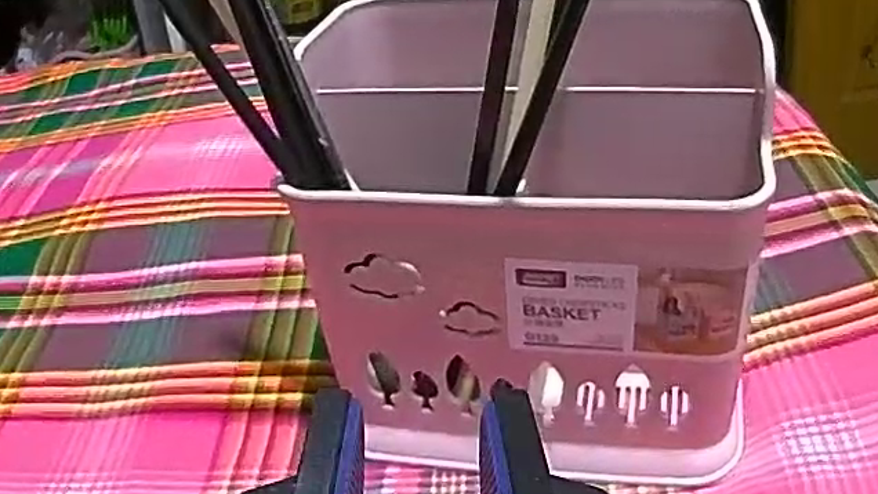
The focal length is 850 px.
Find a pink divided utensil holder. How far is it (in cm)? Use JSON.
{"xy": [599, 290], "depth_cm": 23.9}
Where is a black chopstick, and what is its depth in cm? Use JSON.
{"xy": [485, 134], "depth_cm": 24.8}
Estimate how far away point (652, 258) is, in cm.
22.9
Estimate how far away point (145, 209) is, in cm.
46.8
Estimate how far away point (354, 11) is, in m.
0.310
